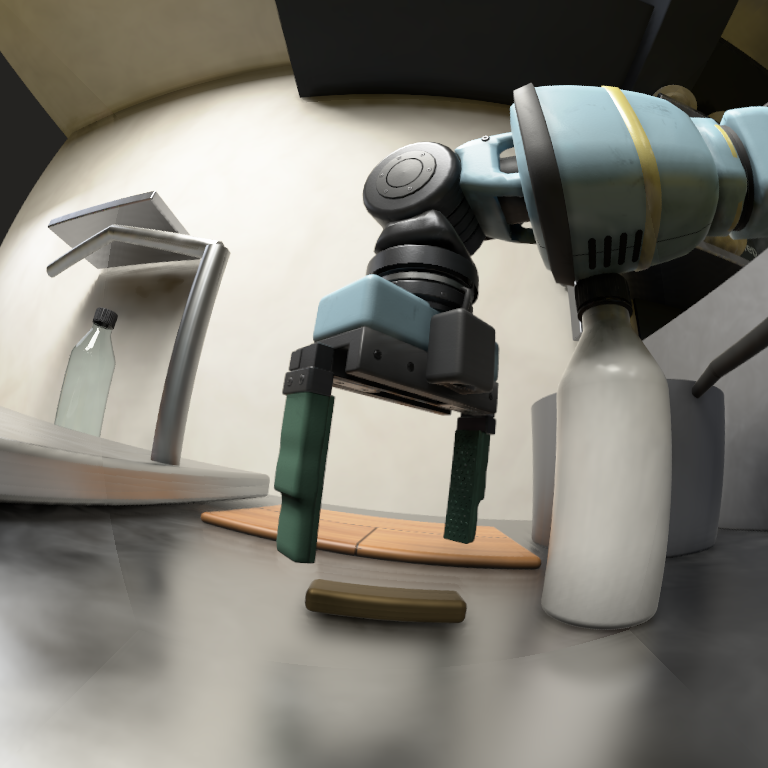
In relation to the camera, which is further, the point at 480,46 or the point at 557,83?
the point at 557,83

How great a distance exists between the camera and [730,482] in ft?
1.20

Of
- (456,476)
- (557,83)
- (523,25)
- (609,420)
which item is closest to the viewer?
(609,420)

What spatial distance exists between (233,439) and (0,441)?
2.980 feet

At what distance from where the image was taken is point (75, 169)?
4.995 feet

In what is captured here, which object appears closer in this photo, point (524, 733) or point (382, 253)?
point (524, 733)

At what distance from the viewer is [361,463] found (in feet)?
3.17

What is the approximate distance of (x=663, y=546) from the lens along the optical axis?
0.13m

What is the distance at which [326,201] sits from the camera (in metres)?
1.21

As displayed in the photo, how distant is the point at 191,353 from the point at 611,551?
41.5 centimetres

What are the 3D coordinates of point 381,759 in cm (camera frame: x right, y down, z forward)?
(-0.1, 8.9, 5.3)

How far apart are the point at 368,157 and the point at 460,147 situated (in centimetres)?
132.8

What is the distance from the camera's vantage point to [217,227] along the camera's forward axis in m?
1.22

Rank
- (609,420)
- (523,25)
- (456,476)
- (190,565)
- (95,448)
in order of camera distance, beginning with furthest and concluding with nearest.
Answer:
(523,25) > (95,448) > (456,476) > (190,565) > (609,420)

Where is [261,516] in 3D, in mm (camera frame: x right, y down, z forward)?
(-131, 142, 357)

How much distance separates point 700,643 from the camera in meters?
0.09

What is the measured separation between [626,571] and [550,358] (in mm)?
984

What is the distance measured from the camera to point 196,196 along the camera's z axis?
1.28 m

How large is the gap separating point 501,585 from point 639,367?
0.563 feet

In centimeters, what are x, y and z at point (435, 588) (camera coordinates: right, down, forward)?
(3.4, 13.5, 21.2)

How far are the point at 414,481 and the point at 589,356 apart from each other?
0.82 metres

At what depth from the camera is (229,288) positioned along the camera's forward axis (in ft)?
3.73

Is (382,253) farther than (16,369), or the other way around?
(16,369)
